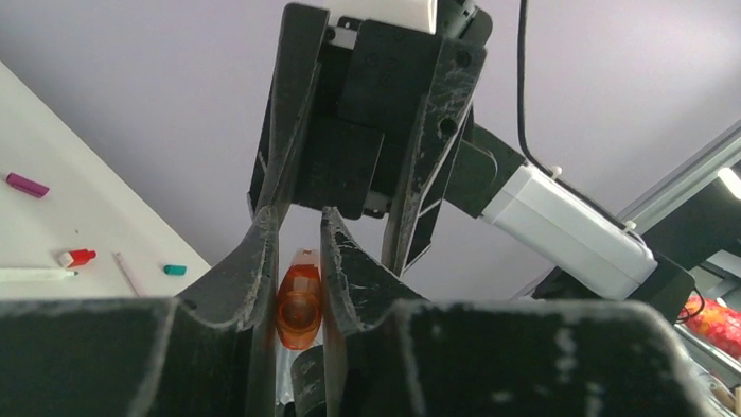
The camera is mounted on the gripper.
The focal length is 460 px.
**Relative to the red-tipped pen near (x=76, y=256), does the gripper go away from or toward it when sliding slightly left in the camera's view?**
Toward

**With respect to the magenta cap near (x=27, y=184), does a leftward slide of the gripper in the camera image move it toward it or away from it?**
Toward it

